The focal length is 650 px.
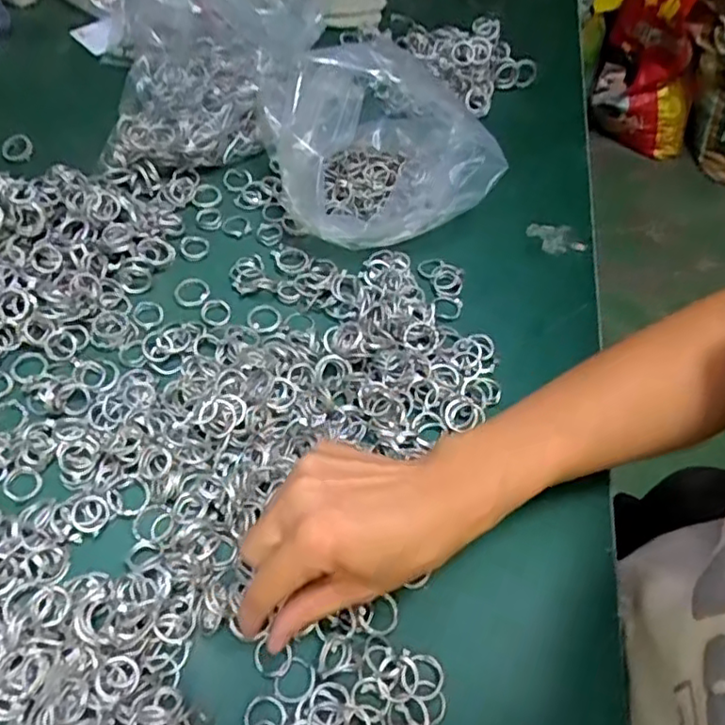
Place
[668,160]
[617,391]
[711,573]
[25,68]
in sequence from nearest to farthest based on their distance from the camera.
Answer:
[711,573], [617,391], [25,68], [668,160]

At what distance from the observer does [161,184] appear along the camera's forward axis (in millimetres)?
510

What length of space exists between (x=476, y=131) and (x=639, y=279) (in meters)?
1.11

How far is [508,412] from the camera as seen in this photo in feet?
1.13

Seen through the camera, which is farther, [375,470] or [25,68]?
[25,68]

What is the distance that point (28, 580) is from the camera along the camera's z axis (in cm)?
34.1

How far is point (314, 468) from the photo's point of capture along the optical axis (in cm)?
30.5

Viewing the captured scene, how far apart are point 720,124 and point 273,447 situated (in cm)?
180.4

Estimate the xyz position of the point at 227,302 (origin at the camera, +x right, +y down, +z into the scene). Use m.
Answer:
(-0.095, -0.042, 0.457)

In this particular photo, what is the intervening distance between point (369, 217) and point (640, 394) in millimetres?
237

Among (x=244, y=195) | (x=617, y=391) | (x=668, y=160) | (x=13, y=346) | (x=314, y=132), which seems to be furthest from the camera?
(x=668, y=160)

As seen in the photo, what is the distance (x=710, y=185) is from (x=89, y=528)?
1805 millimetres

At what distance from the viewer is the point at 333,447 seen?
31.8 cm

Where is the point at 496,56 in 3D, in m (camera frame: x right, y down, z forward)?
(0.130, -0.297, 0.632)

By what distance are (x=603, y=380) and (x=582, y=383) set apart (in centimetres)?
1.1

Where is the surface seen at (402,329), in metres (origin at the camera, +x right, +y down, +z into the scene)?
(0.027, -0.022, 0.439)

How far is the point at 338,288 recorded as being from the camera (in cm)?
46.1

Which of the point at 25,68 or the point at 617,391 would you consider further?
the point at 25,68

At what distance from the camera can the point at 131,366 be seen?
424 millimetres

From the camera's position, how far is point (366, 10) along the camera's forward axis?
25.81 inches

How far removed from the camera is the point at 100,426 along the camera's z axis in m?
0.39

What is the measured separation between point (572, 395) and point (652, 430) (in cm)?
4.4
